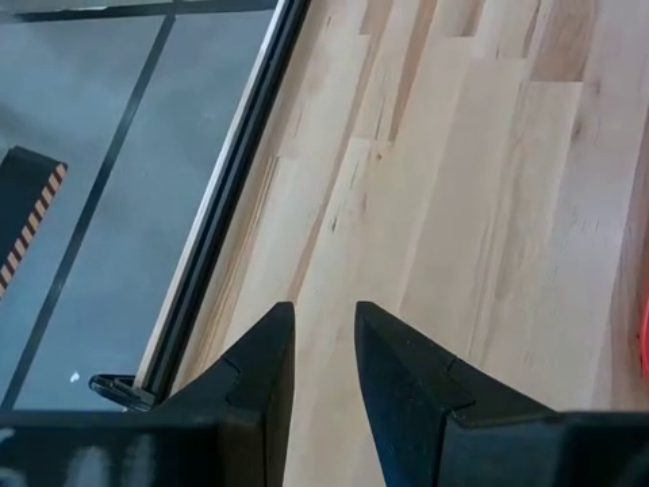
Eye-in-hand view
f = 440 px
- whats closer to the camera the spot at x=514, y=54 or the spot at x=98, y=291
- the spot at x=514, y=54
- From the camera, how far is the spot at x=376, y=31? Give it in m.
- 0.45 m
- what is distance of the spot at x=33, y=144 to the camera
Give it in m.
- 2.09 m
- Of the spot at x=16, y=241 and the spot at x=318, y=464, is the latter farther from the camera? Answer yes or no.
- no
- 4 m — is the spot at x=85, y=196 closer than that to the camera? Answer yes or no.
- yes
